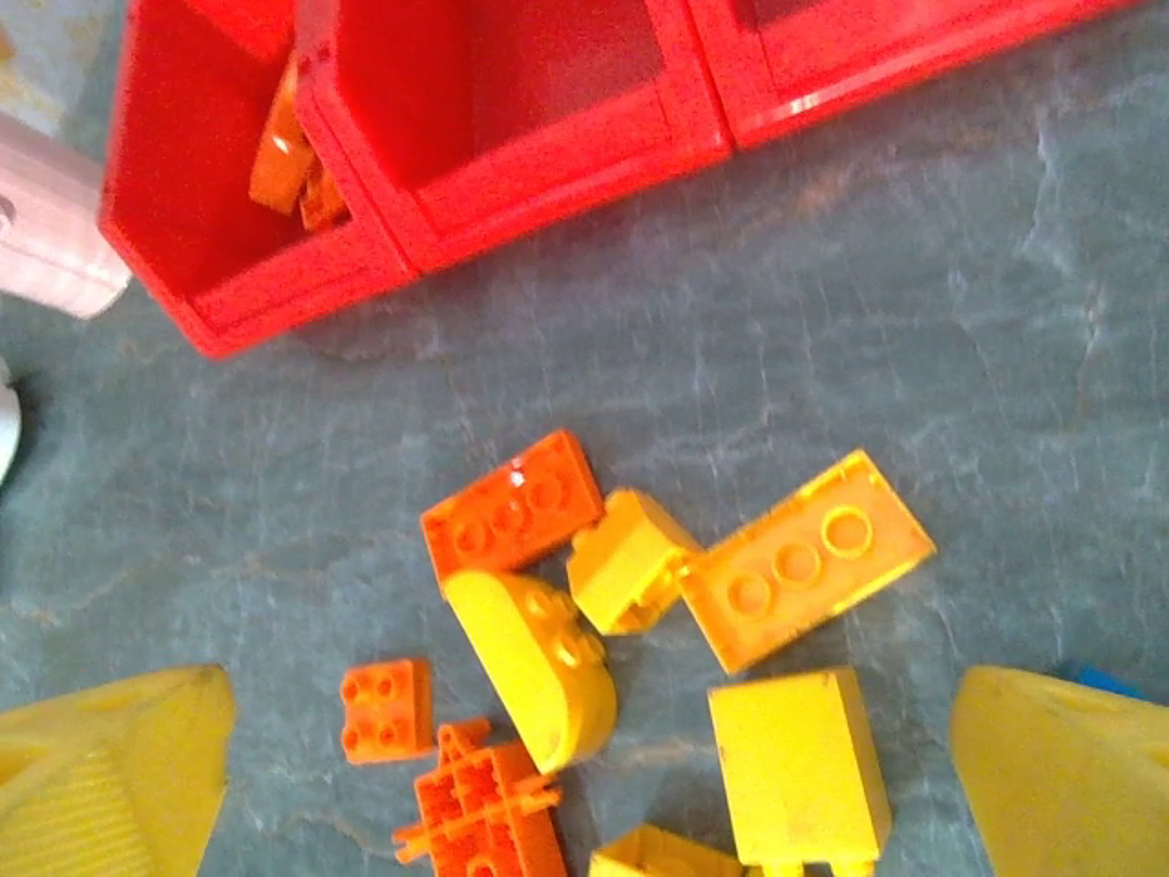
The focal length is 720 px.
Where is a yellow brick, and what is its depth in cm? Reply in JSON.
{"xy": [623, 583], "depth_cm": 19.4}
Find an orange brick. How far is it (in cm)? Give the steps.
Pixel: (842, 538)
Endpoints: (703, 630), (899, 499)
Span in pixels = sqrt((899 - 703)^2 + (630 - 499)^2) = 236 px
Actual span: about 6.4 cm
Distance = focal length * actual span / span in pixels = 720 * 6.4 / 236 = 19.5 cm
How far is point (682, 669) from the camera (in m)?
0.21
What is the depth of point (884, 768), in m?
0.18
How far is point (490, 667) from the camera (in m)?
0.21
